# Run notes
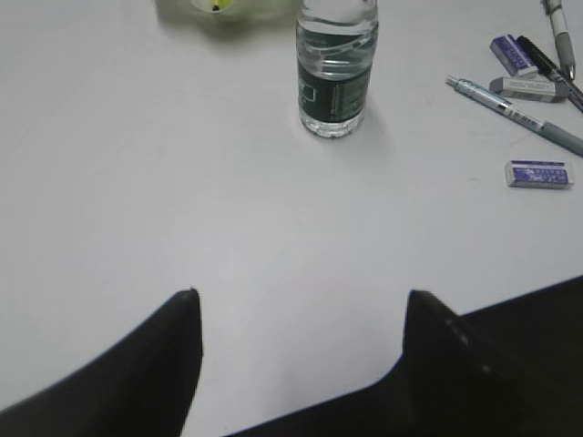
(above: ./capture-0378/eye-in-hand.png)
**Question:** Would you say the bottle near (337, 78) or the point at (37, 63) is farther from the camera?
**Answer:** the point at (37, 63)

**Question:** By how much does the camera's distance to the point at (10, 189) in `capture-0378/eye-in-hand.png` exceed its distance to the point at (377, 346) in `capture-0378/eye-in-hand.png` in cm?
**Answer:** 6.7 cm

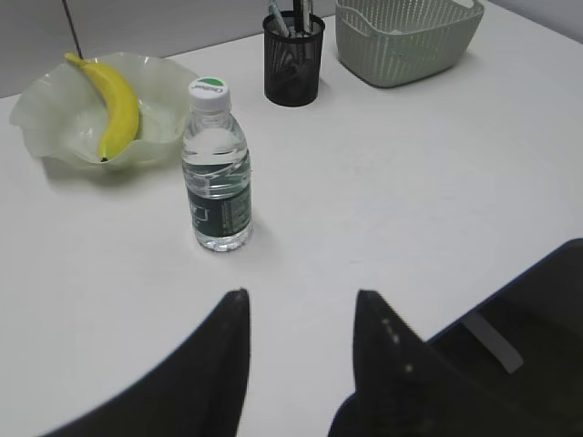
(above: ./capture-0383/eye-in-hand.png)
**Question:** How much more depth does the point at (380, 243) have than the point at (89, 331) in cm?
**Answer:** 8.4 cm

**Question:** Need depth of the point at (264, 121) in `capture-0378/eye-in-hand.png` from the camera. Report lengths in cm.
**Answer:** 41.2 cm

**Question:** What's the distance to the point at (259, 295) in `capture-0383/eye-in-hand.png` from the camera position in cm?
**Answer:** 41.2 cm

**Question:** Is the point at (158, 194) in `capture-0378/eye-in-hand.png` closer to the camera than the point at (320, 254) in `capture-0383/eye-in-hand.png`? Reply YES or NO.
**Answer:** YES

